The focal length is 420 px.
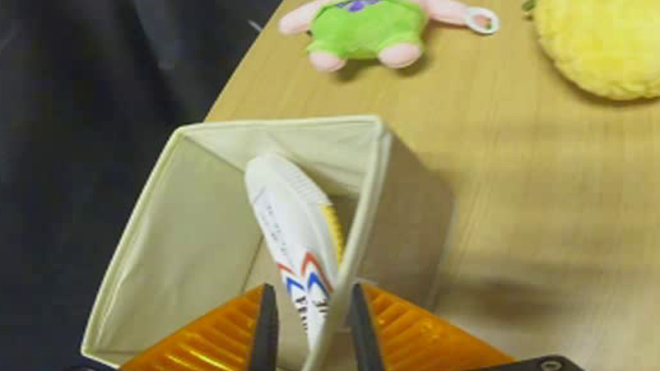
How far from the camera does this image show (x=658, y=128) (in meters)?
0.28

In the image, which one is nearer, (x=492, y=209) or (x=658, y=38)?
(x=658, y=38)

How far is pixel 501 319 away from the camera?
28.5 centimetres

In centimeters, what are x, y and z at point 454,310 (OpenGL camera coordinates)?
(9.8, -11.5, -30.9)

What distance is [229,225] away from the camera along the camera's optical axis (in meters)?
0.39

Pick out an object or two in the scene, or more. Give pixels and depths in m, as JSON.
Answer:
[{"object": "storage box", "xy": [170, 233], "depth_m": 0.342}, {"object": "table", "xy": [602, 208], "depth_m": 0.283}]

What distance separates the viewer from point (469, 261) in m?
0.32

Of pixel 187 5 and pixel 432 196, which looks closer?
pixel 432 196

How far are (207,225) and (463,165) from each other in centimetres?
24.2

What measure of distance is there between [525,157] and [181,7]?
834mm

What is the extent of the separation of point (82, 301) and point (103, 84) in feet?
1.94

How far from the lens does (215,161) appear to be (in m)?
0.36

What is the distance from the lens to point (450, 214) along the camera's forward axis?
0.34 meters

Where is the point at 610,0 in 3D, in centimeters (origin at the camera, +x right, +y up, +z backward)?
(22.2, 15.5, -23.9)

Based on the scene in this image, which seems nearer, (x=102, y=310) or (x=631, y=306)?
(x=631, y=306)

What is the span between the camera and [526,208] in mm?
318

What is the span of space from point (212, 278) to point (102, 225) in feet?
2.11

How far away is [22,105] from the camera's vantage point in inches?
25.55
